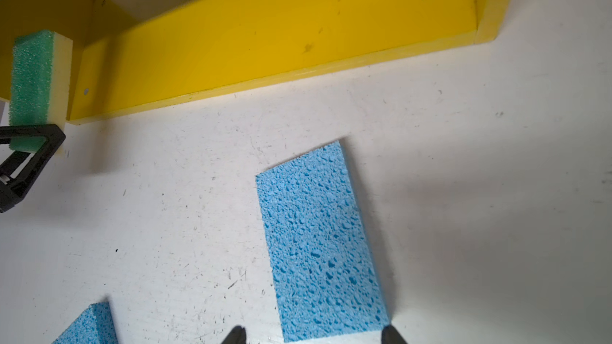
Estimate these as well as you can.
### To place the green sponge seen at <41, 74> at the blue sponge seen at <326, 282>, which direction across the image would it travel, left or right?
right

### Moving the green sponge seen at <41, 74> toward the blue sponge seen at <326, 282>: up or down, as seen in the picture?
down

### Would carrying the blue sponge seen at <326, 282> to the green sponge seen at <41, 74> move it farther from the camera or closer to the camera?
farther

